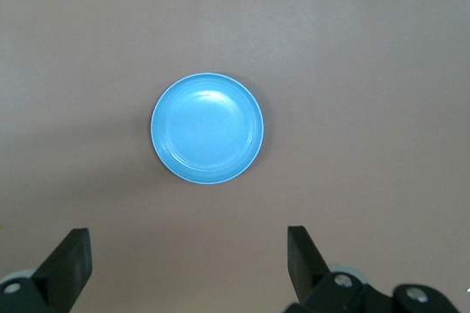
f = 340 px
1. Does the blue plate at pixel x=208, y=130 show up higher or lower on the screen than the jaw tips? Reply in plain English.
The blue plate at pixel x=208, y=130 is higher in the 2D image.
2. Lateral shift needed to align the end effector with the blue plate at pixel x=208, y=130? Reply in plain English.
To be in line with the blue plate at pixel x=208, y=130, the fingertips should slide 0.8 centimetres right.
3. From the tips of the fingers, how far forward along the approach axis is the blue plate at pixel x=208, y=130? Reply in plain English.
For the fingertips to be even with the blue plate at pixel x=208, y=130, the arm must advance 44.5 centimetres.
